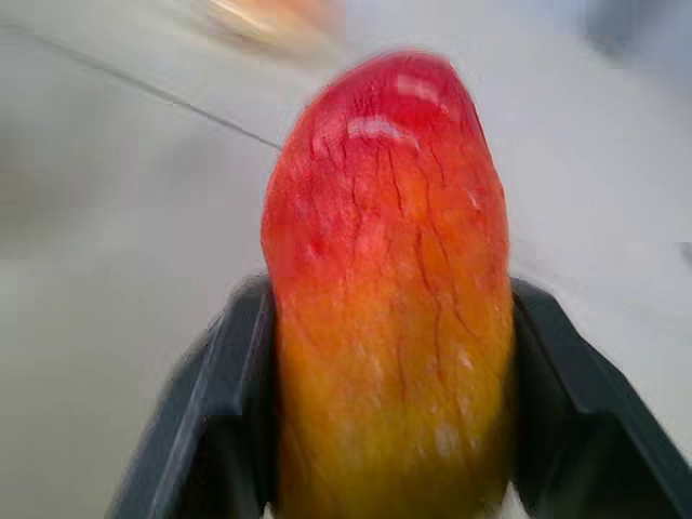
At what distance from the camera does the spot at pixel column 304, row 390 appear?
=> About 0.061 m.
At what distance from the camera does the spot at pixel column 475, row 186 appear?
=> About 0.069 m.
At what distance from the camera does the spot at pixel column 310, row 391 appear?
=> About 0.061 m.
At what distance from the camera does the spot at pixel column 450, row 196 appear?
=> About 0.067 m.
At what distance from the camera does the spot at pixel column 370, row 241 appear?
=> About 0.064 m.
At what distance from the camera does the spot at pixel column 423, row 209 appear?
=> About 0.065 m.
